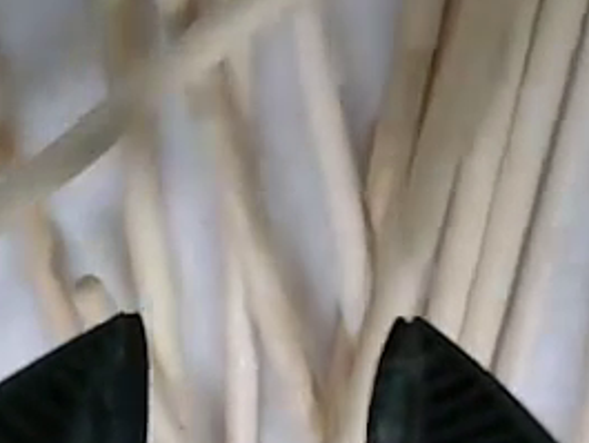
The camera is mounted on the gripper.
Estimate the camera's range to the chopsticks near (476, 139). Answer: Measured from the camera, the chopsticks near (476, 139) are 14.9 centimetres away.
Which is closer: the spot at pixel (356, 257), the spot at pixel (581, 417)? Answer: Checking the spot at pixel (356, 257) against the spot at pixel (581, 417), the one with less depth is the spot at pixel (356, 257).
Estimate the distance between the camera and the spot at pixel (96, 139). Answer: In this image, the depth of the spot at pixel (96, 139) is roughly 14.4 centimetres.
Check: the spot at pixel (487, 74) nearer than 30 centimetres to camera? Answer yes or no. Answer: Yes.
